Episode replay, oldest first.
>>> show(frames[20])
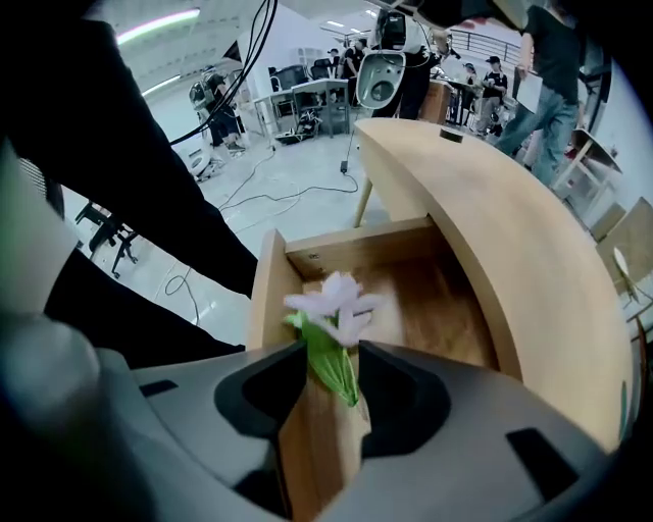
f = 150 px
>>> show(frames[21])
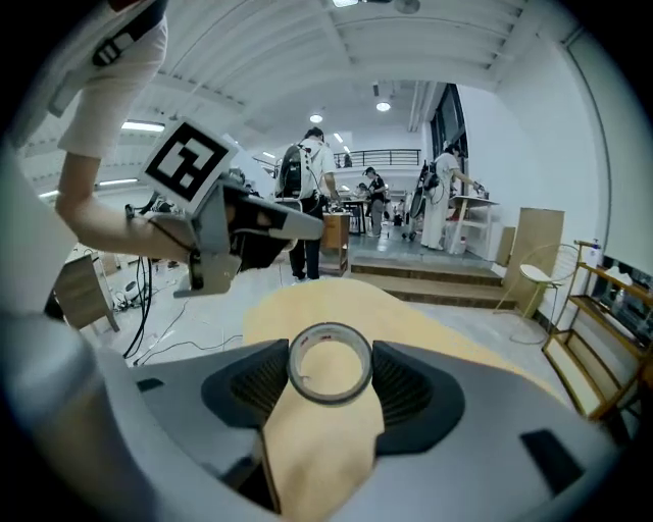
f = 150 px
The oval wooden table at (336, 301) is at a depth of 52.7cm.
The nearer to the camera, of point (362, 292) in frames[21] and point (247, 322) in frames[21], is point (247, 322) in frames[21].
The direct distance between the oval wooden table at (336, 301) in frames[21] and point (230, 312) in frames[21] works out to 113.2cm.
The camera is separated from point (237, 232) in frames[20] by 81.4cm.
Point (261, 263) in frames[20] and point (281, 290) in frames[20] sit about 3.4cm from each other.
